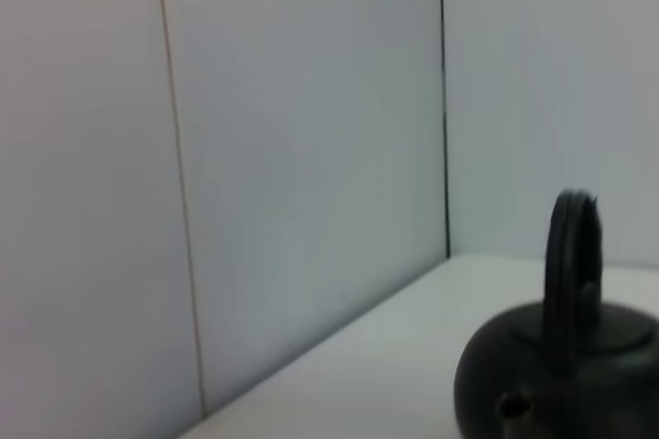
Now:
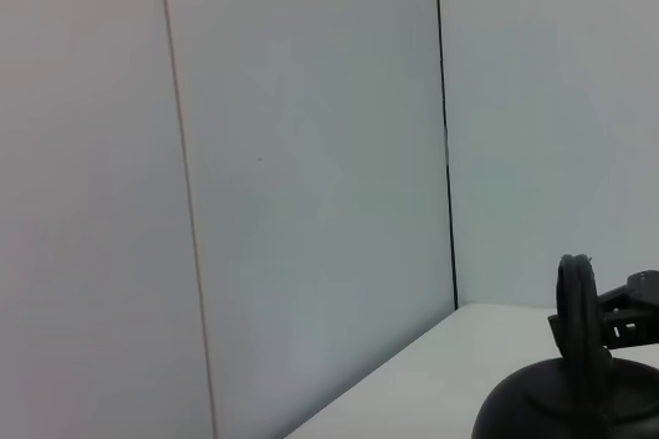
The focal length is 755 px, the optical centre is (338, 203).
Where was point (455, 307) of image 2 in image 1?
[447, 256]
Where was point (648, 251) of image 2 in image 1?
[643, 204]
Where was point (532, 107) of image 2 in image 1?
[532, 55]
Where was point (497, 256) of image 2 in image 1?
[492, 207]
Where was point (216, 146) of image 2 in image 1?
[206, 78]
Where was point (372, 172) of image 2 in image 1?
[367, 115]
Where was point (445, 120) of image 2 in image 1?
[444, 67]
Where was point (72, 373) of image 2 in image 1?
[55, 300]
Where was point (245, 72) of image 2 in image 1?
[237, 4]
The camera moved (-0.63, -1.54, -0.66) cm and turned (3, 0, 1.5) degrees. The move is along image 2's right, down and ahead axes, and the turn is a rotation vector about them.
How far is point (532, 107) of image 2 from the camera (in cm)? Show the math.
Match in image 1: (532, 55)
Lens distortion: small
Corrected for the turn = (532, 55) rotated by (-3, 0, -1.5) degrees = (527, 91)
Parallax in y = 91 - 107 = -16 px
Pixels from centre = 91 - 203 = -112 px
Depth = (focal length × move down - pixels from centre × move ahead) / parallax = (755 × (-1.54) - (-112) × (-0.66)) / (-16) = (-1162.7 - 73.92) / (-16) = -1236.62 / (-16) = 77.3 cm
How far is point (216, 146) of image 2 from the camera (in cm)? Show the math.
Match in image 1: (206, 78)
Lens distortion: small
Corrected for the turn = (206, 78) rotated by (-3, 0, -1.5) degrees = (204, 122)
Parallax in y = 122 - 146 = -24 px
Pixels from centre = 122 - 203 = -81 px
Depth = (focal length × move down - pixels from centre × move ahead) / parallax = (755 × (-1.54) - (-81) × (-0.66)) / (-24) = (-1162.7 - 53.46) / (-24) = -1216.16 / (-24) = 50.7 cm
